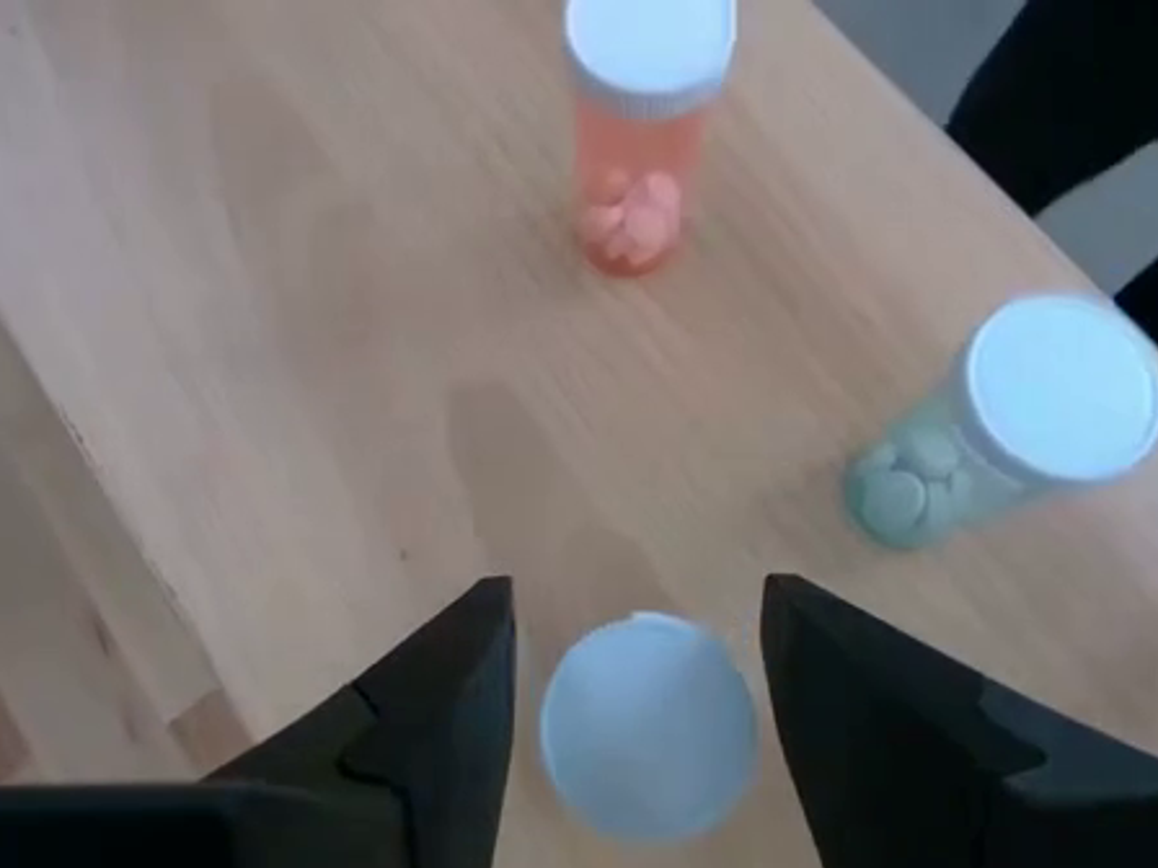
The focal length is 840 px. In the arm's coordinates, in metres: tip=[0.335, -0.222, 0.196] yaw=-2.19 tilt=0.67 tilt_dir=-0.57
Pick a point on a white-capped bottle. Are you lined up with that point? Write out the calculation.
White-capped bottle: pixel (650, 729)
Where the gripper would land if lowered vertically: (654, 611)
Offset right in the image ≈ -0.002 m
Offset up in the image ≈ -0.015 m
Image right, in the arm's axes = (cos(yaw), sin(yaw)) = (cos(-2.19), sin(-2.19)) = (-0.580, -0.814)
Image up, in the arm's axes = (-sin(yaw), cos(yaw)) = (0.814, -0.580)
Move = offset right × image right + offset up × image up = -0.002 × (-0.580, -0.814) + (-0.015) × (0.814, -0.580) = (-0.011, 0.010) m
Target = tip + move = (0.335, -0.222) + (-0.011, 0.010) = (0.324, -0.212) m
Length of the move = √((-0.011)² + 0.010²) = 0.015 m
Lined up (within 0.02 m)? 0.015 < 0.02, so yes
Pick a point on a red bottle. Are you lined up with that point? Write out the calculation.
Red bottle: pixel (639, 156)
Where the gripper would land if lowered vertically: (654, 611)
Offset right in the image ≈ -0.001 m
Offset up in the image ≈ 0.077 m
Image right, in the arm's axes = (cos(yaw), sin(yaw)) = (cos(-2.19), sin(-2.19)) = (-0.580, -0.814)
Image up, in the arm's axes = (-sin(yaw), cos(yaw)) = (0.814, -0.580)
Move = offset right × image right + offset up × image up = -0.001 × (-0.580, -0.814) + 0.077 × (0.814, -0.580) = (0.063, -0.044) m
Target = tip + move = (0.335, -0.222) + (0.063, -0.044) = (0.398, -0.266) m
Length of the move = √(0.063² + (-0.044)²) = 0.077 m
Lined up (within 0.02 m)? 0.077 ≥ 0.02, so no
